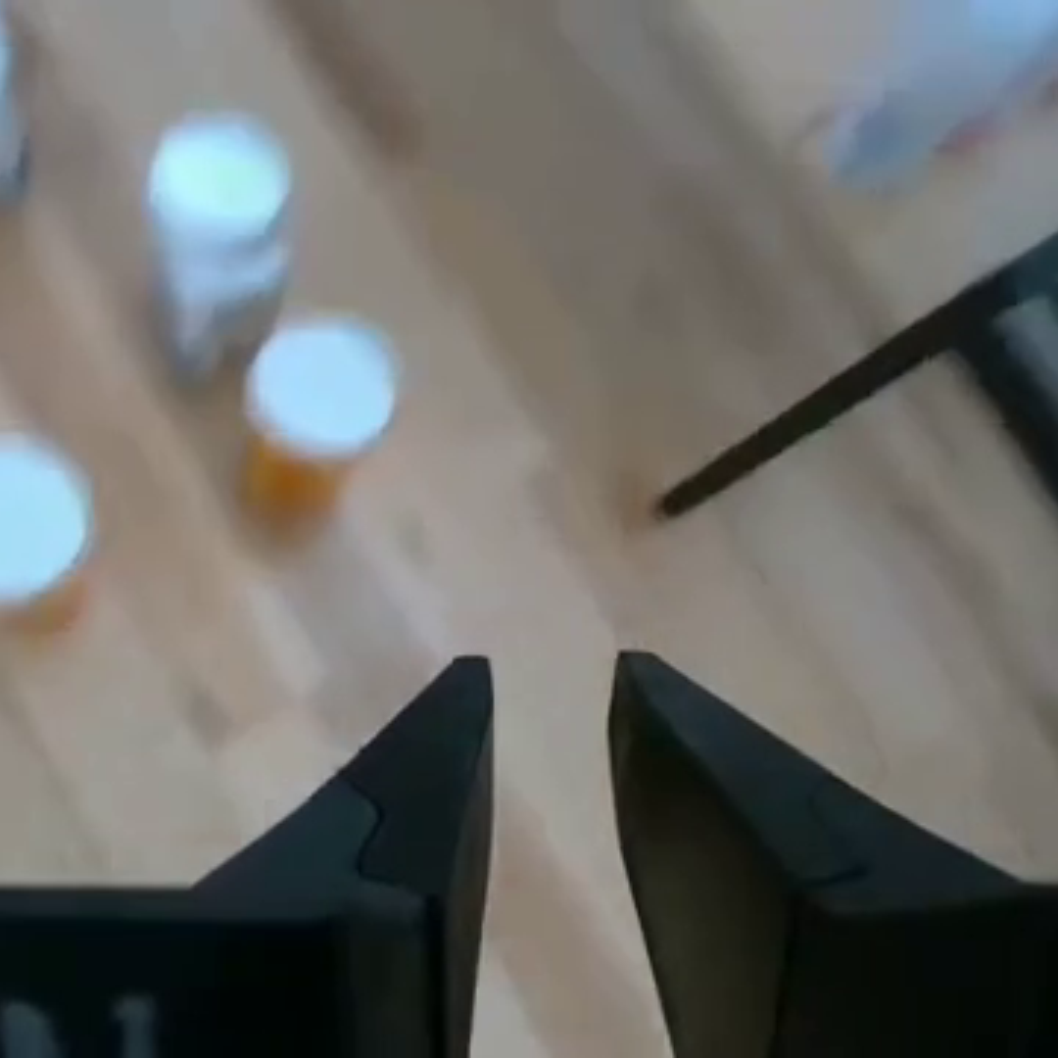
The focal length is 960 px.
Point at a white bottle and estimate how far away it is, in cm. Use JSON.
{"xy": [221, 163], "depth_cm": 28.4}
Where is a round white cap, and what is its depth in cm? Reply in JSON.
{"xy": [324, 377], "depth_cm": 30.7}
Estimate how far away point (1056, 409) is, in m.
0.471
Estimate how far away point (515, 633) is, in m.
0.366
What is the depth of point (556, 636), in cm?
37.1
